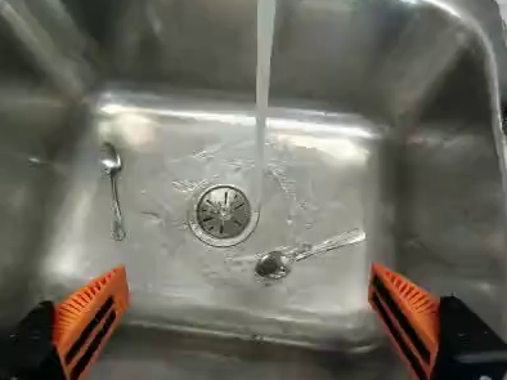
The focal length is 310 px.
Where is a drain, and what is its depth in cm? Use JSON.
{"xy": [221, 220], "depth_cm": 48.7}
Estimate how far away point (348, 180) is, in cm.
48.1
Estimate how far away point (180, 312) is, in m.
0.450
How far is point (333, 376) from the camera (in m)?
0.397
